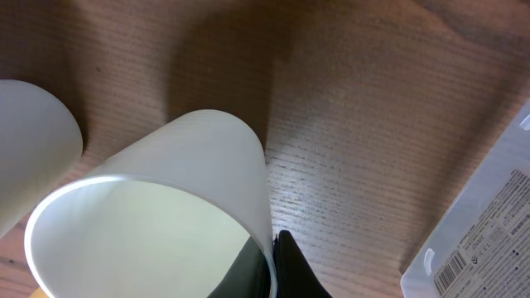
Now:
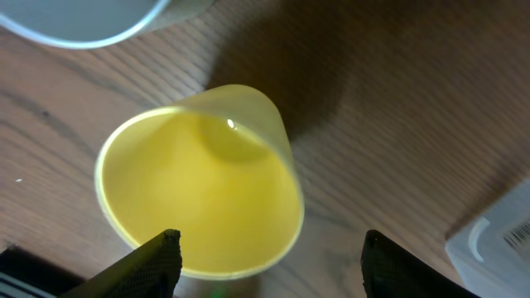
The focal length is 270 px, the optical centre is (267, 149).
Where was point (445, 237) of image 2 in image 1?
[401, 272]
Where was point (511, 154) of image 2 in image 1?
[423, 188]
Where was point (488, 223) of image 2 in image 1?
[433, 252]
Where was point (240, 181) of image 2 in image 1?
hidden
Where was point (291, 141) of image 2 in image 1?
hidden
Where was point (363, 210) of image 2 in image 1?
hidden
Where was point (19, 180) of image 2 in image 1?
out of view
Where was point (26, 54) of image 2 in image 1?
out of view
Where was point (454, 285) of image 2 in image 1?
on the gripper
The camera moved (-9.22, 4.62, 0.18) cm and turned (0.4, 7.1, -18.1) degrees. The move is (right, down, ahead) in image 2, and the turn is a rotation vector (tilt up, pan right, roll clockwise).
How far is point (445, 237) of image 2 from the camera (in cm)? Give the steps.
Same point in image 1: (401, 272)
Lens distortion: small
Without the rotation = (401, 272) rotated by (-0.4, -7.1, 18.1) degrees = (320, 298)
Parallax in x = 320 - 445 = -125 px
Pixels from centre = 320 - 267 = 53 px
Depth = (focal length * move right - pixels from centre * move ahead) / parallax = (270 * (-9.22) - 53 * 0.18) / (-125) = (-2489.4 - 9.54) / (-125) = -2498.94 / (-125) = 20.0 cm
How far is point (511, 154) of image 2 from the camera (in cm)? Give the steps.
Same point in image 1: (423, 188)
Lens distortion: small
Without the rotation = (423, 188) rotated by (-0.4, -7.1, 18.1) degrees = (363, 227)
Parallax in x = 363 - 511 = -148 px
Pixels from centre = 363 - 267 = 96 px
Depth = (focal length * move right - pixels from centre * move ahead) / parallax = (270 * (-9.22) - 96 * 0.18) / (-148) = (-2489.4 - 17.28) / (-148) = -2506.68 / (-148) = 16.9 cm
